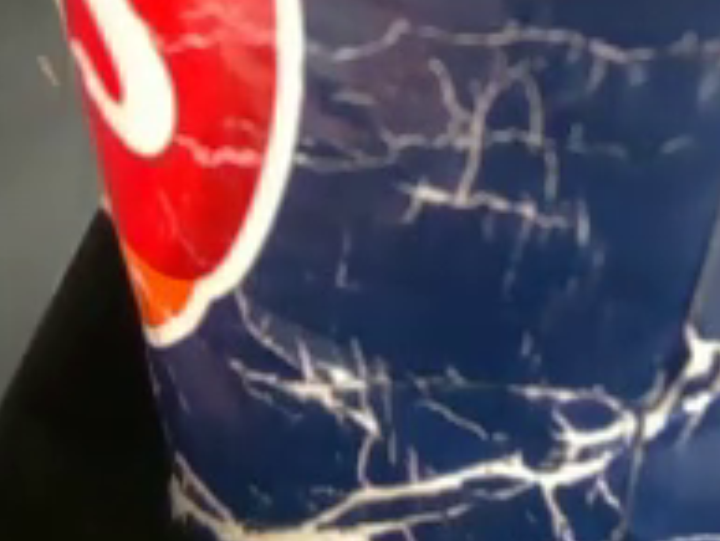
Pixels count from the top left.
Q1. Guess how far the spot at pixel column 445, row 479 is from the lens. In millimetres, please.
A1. 60 millimetres.

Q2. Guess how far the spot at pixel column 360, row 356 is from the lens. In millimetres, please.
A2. 55 millimetres.

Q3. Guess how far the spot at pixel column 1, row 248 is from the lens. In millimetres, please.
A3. 358 millimetres.

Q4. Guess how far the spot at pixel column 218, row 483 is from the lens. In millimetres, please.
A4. 67 millimetres.

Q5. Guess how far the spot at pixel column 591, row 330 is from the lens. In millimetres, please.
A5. 52 millimetres.

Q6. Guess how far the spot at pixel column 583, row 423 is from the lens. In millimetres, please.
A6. 56 millimetres.

